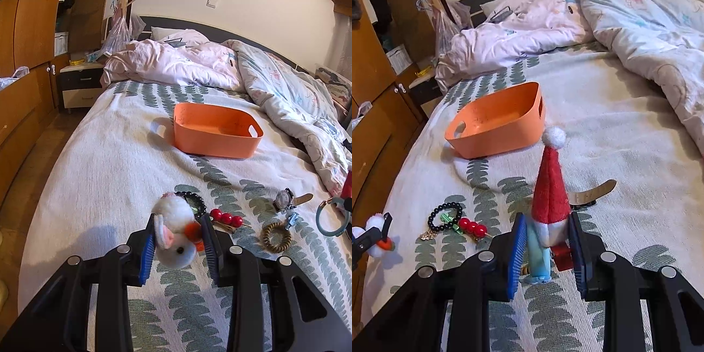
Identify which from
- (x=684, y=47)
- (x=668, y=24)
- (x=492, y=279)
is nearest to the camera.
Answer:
(x=492, y=279)

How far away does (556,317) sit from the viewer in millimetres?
173

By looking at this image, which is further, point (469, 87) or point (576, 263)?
point (469, 87)

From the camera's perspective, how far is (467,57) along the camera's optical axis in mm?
691

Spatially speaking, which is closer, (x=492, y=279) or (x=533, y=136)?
(x=492, y=279)

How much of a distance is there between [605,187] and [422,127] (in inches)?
66.99

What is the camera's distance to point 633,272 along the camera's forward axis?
2.38 inches

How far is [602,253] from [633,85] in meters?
0.466

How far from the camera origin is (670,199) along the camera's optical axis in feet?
0.711

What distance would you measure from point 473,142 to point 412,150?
0.328 m

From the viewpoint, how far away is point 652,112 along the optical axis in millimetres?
318

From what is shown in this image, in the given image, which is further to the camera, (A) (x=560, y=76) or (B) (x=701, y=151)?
(A) (x=560, y=76)

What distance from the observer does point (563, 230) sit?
10.6 cm

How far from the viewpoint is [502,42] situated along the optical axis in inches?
25.60

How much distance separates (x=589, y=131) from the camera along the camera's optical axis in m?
0.339

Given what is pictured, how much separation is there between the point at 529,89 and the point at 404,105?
4.608 ft

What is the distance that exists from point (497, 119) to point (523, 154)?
15.7 centimetres

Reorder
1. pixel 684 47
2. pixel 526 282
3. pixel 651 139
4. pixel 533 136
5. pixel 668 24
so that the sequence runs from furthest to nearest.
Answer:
pixel 668 24, pixel 684 47, pixel 533 136, pixel 651 139, pixel 526 282

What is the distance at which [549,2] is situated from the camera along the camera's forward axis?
2.248 feet

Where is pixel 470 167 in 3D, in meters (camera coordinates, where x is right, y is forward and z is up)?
(-0.111, 0.382, 0.017)

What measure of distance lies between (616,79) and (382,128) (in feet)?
3.820

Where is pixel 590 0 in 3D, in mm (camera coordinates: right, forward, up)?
(251, 604, 761)

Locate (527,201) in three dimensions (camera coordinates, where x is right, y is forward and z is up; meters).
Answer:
(0.000, 0.293, -0.037)
